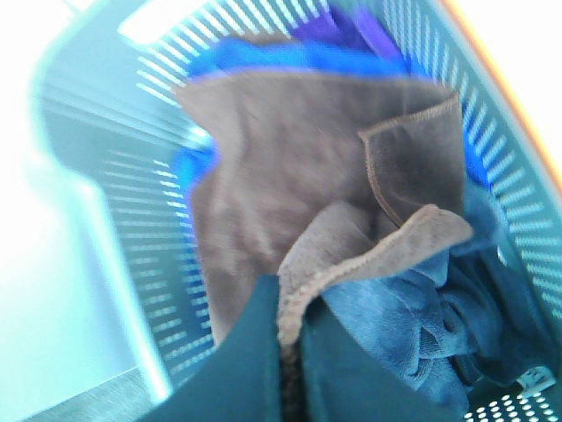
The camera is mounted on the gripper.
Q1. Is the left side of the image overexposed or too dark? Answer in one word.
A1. Overexposed

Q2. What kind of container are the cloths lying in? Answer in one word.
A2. Basket

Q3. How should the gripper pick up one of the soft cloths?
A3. Pinch a loose fold and lift

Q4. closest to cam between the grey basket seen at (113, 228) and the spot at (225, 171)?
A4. It's the grey basket seen at (113, 228).

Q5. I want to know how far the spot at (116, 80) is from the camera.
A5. 34.1 cm from the camera.

